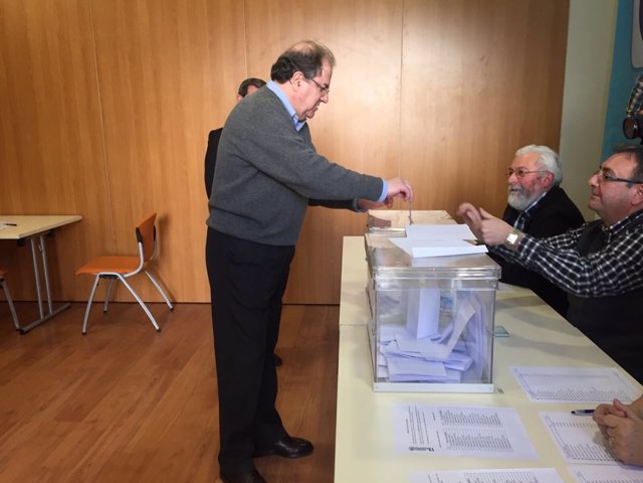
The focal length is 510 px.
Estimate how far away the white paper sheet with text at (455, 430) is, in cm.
107.7
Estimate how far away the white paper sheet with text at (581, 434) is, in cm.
105.4
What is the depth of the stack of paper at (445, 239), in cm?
138.0
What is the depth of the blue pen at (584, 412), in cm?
113.5
